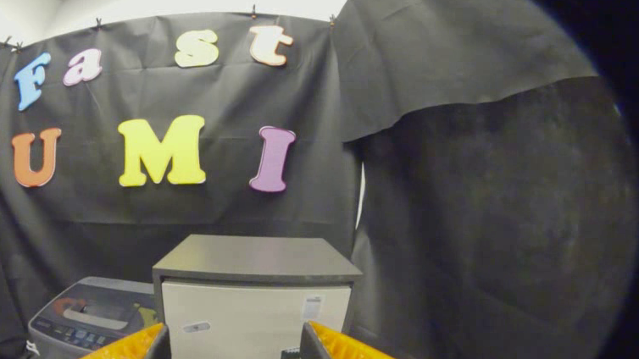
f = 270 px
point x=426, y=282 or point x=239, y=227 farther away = point x=239, y=227
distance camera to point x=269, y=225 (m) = 0.84
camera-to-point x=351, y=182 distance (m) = 0.89
